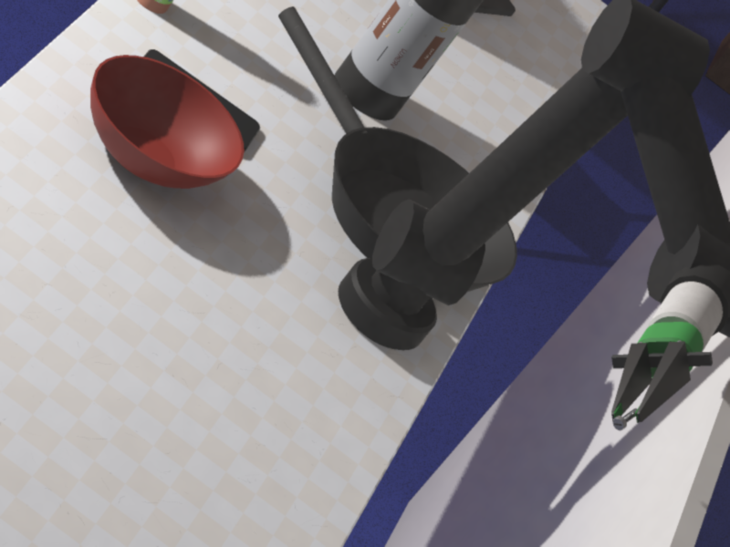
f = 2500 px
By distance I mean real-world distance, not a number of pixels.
how far is it the point at 512,232 to the point at 402,139
A rough figure will do.

16 cm

Where along the depth axis is the bowl at 162,123, counting from the camera? A rough figure will do.

265 cm

What distance is the point at 512,232 from the camera at? A rough figure will do.

283 cm

Depth to the point at 402,139, please. A rough figure will do.

285 cm

Give me the range from the camera to the point at 344,142. A rough figure will do.

277 cm

Tell me the distance from the camera to the point at 442,297. A rough figure will do.

259 cm

What's the camera's distance to the point at 361,352? A rough figure will do.

258 cm

